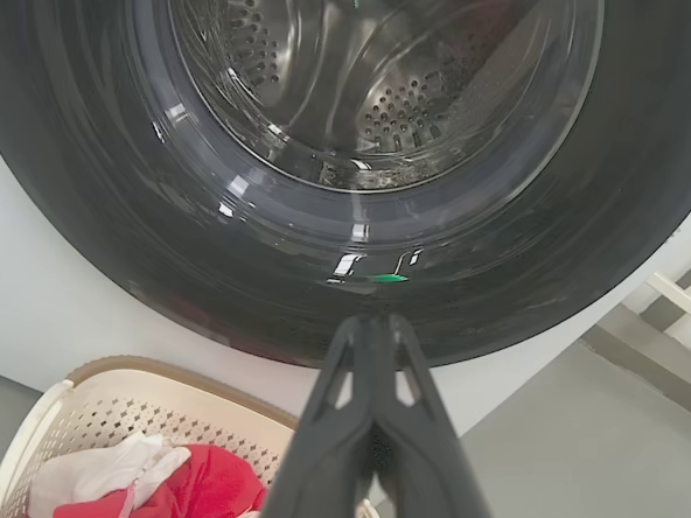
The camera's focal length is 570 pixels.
closest to lens, pixel column 36, row 2 or the door located at column 93, row 181 ... pixel column 36, row 2
3D distance between the door located at column 93, row 181 and pixel column 426, row 321 (inches) ... 10
pixel column 323, row 1 range from camera (inches) ... 15
pixel column 426, row 321 camera depth (inches) ... 17
real distance pixel column 524, row 188 to pixel column 36, row 2 (inches) ... 13
estimated depth of pixel column 524, row 188 (inches) ... 15
